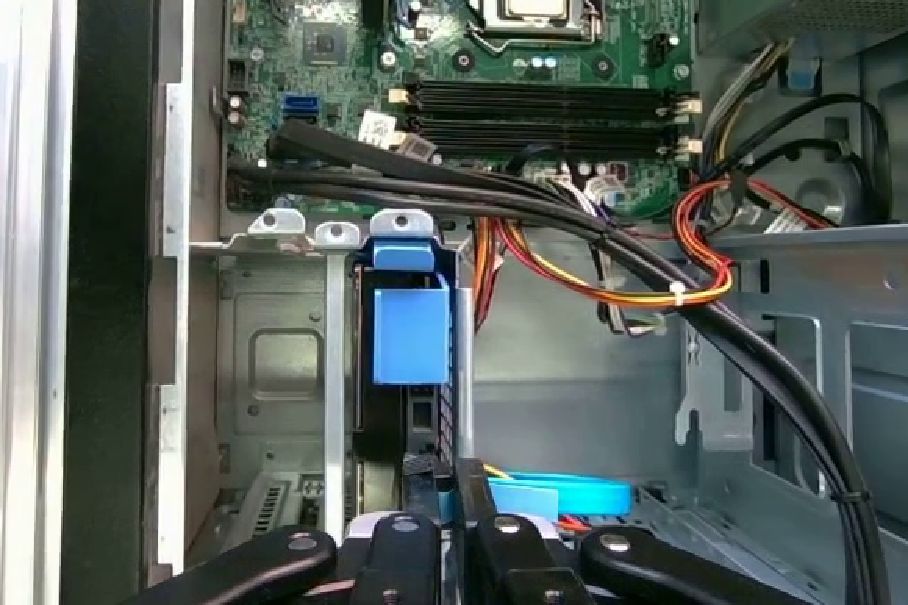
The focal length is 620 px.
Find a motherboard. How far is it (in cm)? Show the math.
Position in the image: (458, 10)
Endpoints: (227, 35), (689, 35)
Span in pixels = 689 - 227 = 462 px
True span ≈ 24.4 cm
Depth = focal length × true span / span in pixels = 620 × 24.4 / 462 = 32.7 cm
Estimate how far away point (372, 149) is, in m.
0.243
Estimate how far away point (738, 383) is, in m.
0.278
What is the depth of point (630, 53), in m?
0.328
